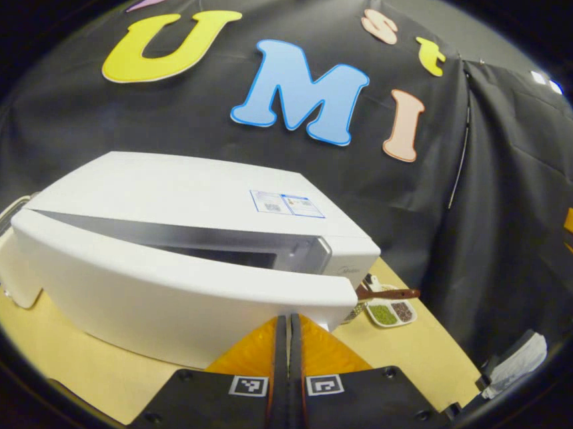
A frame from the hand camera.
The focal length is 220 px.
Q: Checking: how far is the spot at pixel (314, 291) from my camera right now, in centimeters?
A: 13.8 centimeters.
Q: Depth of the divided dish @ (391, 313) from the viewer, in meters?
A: 0.447 meters.
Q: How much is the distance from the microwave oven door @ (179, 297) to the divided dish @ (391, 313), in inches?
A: 20.9 inches.
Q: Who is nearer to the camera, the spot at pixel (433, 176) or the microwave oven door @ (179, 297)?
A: The microwave oven door @ (179, 297).
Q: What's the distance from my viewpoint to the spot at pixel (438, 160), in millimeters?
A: 704 millimeters.
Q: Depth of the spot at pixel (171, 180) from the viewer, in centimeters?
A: 25.3 centimeters.
